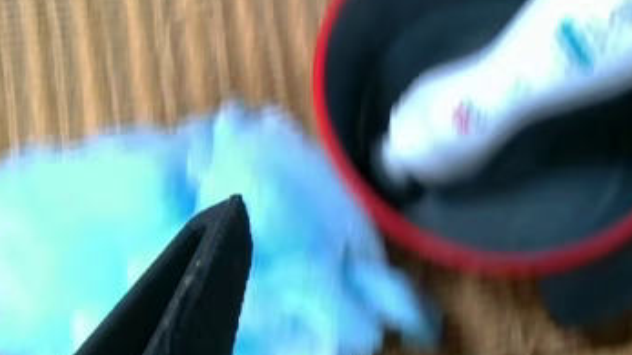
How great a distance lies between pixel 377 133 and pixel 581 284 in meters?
0.12

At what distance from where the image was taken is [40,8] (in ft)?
1.13

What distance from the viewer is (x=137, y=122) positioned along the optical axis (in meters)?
0.32

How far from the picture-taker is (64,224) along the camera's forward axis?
8.09 inches

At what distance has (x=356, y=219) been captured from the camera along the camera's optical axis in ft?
0.71

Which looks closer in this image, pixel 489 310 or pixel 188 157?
pixel 188 157

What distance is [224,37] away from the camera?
318 mm

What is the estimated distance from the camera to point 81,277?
0.662 ft

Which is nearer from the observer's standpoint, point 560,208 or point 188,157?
point 188,157

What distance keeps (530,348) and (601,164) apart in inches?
3.55

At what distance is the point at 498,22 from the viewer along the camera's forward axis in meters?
0.28

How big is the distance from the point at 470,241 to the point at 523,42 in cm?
9.3

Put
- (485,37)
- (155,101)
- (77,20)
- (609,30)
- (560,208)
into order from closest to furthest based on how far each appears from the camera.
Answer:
1. (609,30)
2. (560,208)
3. (485,37)
4. (155,101)
5. (77,20)

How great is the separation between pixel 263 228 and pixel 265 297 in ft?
0.07

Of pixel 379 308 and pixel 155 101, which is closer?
pixel 379 308

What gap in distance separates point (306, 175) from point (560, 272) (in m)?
0.10

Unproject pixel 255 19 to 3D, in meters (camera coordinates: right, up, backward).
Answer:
(-0.029, 0.080, -0.317)

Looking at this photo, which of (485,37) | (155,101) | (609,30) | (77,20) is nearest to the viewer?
(609,30)

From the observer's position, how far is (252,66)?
31.2 cm

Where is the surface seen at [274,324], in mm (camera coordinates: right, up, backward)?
(-13, -48, -192)

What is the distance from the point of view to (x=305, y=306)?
0.636 feet

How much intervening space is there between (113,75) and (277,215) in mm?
167

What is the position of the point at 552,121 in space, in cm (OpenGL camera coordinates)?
(10.9, 2.6, -26.2)
